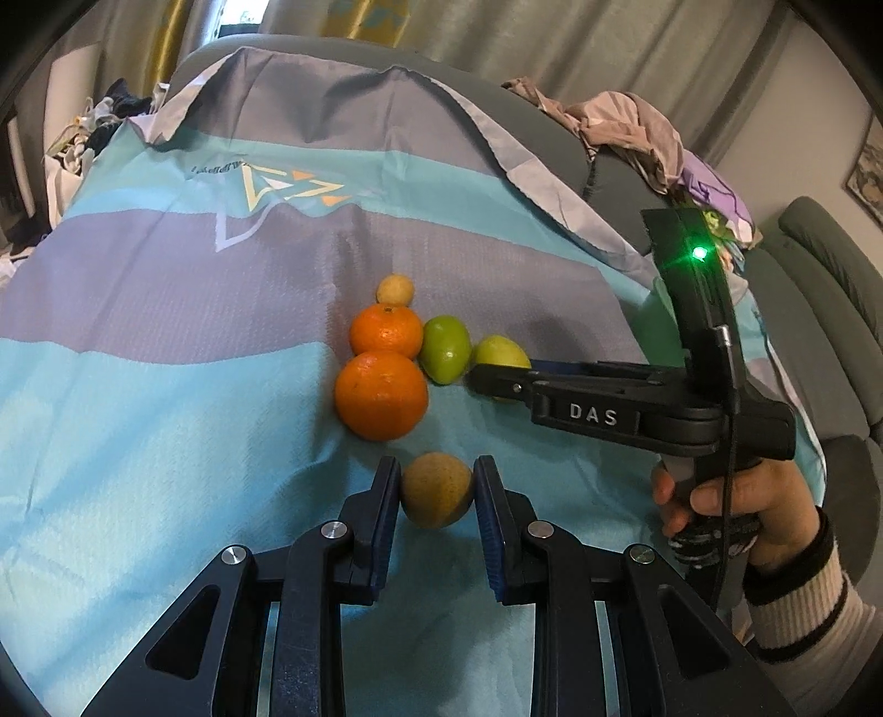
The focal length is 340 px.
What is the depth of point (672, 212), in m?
0.10
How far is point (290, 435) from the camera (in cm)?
13.1
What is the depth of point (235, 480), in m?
0.12
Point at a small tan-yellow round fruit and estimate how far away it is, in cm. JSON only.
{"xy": [436, 490], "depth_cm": 10.7}
